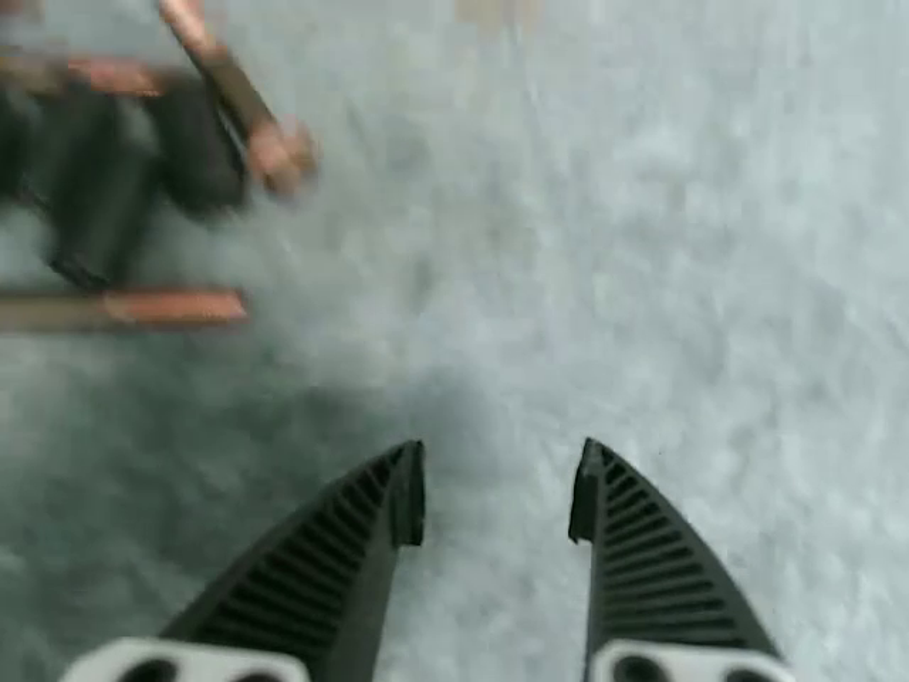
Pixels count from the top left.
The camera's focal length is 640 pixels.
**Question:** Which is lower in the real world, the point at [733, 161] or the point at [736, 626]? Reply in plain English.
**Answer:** Of the point at [733, 161] and the point at [736, 626], the point at [733, 161] is lower.

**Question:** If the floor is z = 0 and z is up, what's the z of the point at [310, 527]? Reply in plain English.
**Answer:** Relative to the floor, the height of the point at [310, 527] is 5.7 centimeters.

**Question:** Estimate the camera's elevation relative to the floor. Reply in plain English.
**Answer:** The lens's height over the floor is 16.4 centimeters.

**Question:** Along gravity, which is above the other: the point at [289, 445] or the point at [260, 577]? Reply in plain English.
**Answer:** The one that's higher is the point at [260, 577].

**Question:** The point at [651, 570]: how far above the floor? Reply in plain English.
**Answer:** Measured up from the floor, the point at [651, 570] is at 7.0 centimeters.

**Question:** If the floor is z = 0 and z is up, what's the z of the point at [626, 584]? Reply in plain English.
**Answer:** Measured up from the floor, the point at [626, 584] is at 7.1 centimeters.

